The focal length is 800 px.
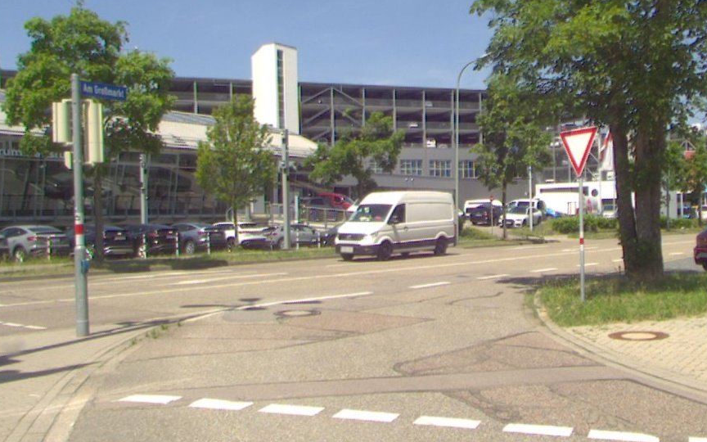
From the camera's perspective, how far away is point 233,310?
14.4 metres

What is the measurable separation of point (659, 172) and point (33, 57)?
19921 millimetres

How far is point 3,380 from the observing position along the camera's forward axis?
27.5ft

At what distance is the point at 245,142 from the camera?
118 feet

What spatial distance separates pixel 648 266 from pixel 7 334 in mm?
10957

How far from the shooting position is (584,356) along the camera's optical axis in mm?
9303

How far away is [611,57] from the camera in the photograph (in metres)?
15.3

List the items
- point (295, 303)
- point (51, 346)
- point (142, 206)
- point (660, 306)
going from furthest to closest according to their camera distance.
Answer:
point (142, 206) → point (295, 303) → point (660, 306) → point (51, 346)

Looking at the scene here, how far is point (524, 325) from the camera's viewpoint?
1197 centimetres

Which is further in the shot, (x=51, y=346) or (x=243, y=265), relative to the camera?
(x=243, y=265)

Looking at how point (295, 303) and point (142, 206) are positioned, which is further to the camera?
point (142, 206)

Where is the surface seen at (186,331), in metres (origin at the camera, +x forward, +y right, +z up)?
(11.70, -2.36, -1.52)

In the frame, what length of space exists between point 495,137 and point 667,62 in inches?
1229

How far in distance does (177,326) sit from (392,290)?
6807 millimetres

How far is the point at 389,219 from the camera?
30.3 meters

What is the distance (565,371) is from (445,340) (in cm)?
257

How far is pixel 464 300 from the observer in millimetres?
15720

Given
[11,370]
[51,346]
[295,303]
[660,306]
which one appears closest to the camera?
[11,370]

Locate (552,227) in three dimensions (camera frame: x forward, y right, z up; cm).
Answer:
(5739, 1452, -48)

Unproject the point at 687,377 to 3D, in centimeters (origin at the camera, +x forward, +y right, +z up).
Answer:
(791, 340, -153)

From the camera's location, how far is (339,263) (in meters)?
29.2

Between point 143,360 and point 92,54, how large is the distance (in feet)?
65.8

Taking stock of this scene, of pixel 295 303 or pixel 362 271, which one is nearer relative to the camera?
pixel 295 303
